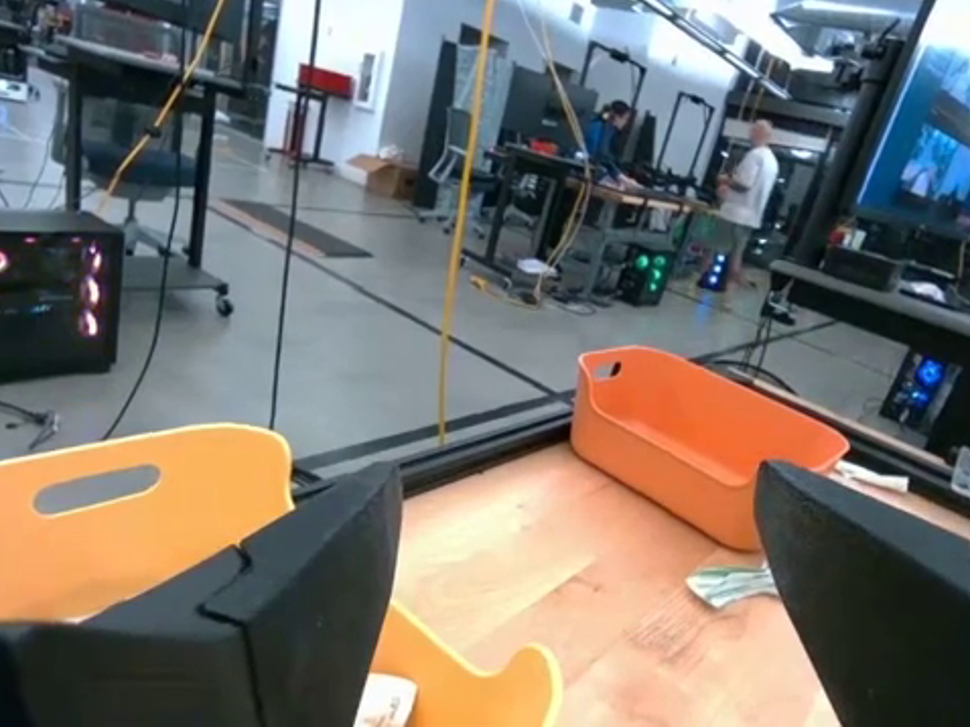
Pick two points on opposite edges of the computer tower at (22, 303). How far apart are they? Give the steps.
Actual span ≈ 46.4 cm
Edge pixels: (15, 210), (28, 376)
Apparent span = sqrt((28 - 15)^2 + (376 - 210)^2) = 167 px
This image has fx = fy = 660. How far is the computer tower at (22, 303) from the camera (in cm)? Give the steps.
Depth = focal length * actual span / apparent span = 660 * 46.4 / 167 = 183.4 cm
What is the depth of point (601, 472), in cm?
53.8
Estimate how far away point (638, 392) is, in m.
0.64
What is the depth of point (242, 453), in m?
0.30
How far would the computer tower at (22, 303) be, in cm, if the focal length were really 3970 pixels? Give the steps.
Depth = focal length * actual span / apparent span = 3970 * 46.4 / 167 = 1103.0 cm
